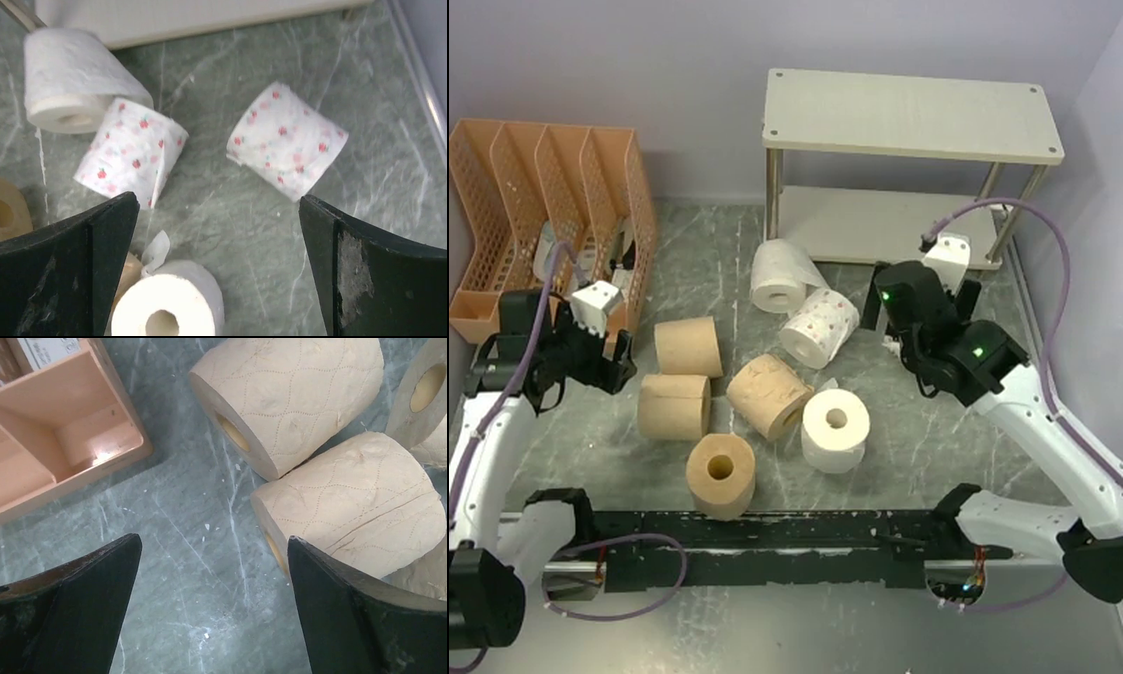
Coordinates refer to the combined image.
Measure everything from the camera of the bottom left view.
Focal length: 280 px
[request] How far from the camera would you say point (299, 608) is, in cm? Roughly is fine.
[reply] From the lens, point (299, 608) is about 13 cm away.
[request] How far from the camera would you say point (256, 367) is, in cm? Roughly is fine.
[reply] From the lens, point (256, 367) is about 19 cm away.
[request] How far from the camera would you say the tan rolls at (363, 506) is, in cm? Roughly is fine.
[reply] From the lens, the tan rolls at (363, 506) is about 19 cm away.
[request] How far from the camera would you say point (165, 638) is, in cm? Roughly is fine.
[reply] From the lens, point (165, 638) is about 29 cm away.
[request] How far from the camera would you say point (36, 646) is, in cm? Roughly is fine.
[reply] From the lens, point (36, 646) is about 6 cm away.
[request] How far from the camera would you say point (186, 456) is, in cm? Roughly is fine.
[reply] From the lens, point (186, 456) is about 29 cm away.
